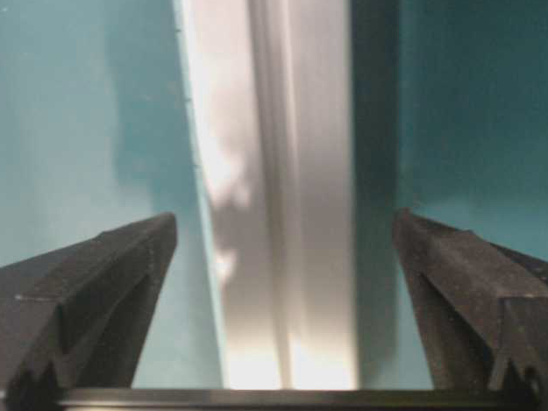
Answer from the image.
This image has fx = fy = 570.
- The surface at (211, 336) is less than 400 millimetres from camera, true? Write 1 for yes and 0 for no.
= 1
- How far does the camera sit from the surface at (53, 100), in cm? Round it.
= 17
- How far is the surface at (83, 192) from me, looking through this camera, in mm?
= 176
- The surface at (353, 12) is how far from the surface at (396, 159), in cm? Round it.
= 4
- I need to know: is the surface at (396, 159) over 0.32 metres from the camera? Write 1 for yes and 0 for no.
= 0
